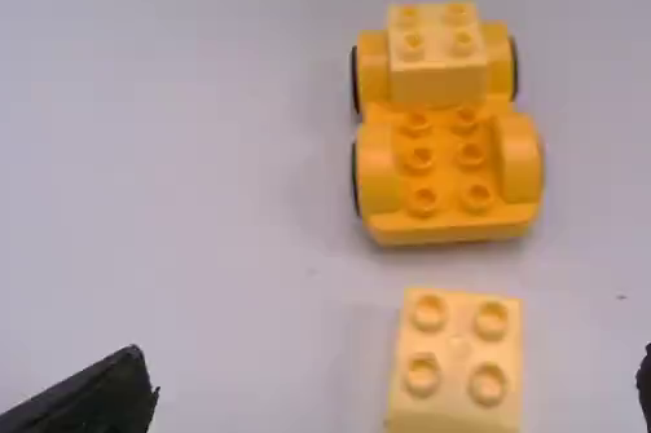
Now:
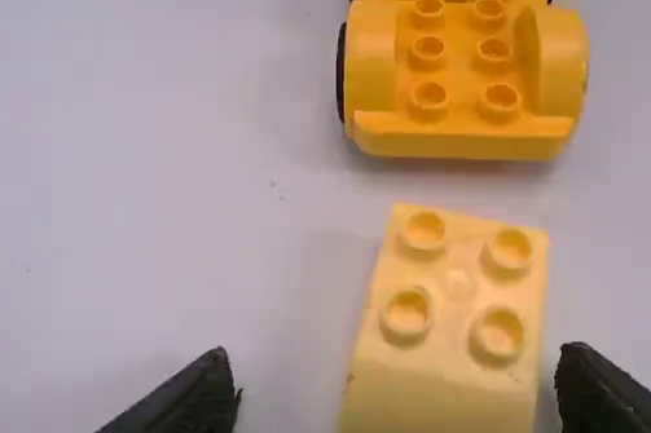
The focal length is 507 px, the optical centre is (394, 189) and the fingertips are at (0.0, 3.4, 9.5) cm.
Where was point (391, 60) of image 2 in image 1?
[392, 173]
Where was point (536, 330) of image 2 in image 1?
[515, 377]
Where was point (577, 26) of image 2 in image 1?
[531, 130]
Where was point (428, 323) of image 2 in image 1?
[438, 379]
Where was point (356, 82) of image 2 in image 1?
[367, 192]
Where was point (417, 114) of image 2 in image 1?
[416, 214]
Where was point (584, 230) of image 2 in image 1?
[554, 287]
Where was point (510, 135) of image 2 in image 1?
[488, 222]
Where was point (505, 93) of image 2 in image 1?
[481, 191]
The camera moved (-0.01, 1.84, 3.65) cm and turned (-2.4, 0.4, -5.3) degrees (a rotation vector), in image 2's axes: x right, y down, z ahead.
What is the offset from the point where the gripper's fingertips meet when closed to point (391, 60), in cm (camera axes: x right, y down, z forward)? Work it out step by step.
In image 1: (392, 173)
Lens distortion: small
Without the rotation = (392, 173) rotated by (2.4, -0.4, 5.3) degrees = (391, 151)
Disparity in y = 151 − 60 = 91 px
Pixels from centre = 151 − 189 = -38 px
Depth = (focal length × move down − pixels from centre × move ahead) / disparity = (507 × 1.84 − (-38) × 3.65) / 91 = (932.88 − (-138.7)) / 91 = 1071.58 / 91 = 11.8 cm
Right of the camera = (x − centre x) × depth / focal length = (391 − 394) × 11.8 / 507 = -0.1 cm
Down from the camera = (y − centre y) × depth / focal length = (60 − 189) × 11.8 / 507 = -3.0 cm
From the fingertips = (right, down, depth) − fingertips = (-0.1, -3.0, 11.8) − (0.0, 3.4, 9.5) = (-0.1, -6.4, 2.3) cm
If I closed now, would that point be between the fingertips? no
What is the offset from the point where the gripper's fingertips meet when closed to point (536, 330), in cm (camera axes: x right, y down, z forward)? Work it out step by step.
In image 1: (515, 377)
Lens distortion: small
Without the rotation = (515, 377) rotated by (2.4, -0.4, 5.3) degrees = (493, 363)
Disparity in x = 493 − 536 = -43 px
Pixels from centre = 493 − 394 = 99 px
Depth = (focal length × move right − pixels from centre × move ahead) / disparity = (507 × (-0.01) − 99 × 3.65) / (-43) = (-5.07 − 361.35) / (-43) = -366.42 / (-43) = 8.5 cm
Right of the camera = (x − centre x) × depth / focal length = (536 − 394) × 8.5 / 507 = 2.4 cm
Down from the camera = (y − centre y) × depth / focal length = (330 − 189) × 8.5 / 507 = 2.4 cm
From the fingertips = (right, down, depth) − fingertips = (2.4, 2.4, 8.5) − (0.0, 3.4, 9.5) = (2.4, -1.0, -1.0) cm
If I closed now, would that point be between the fingertips? maybe
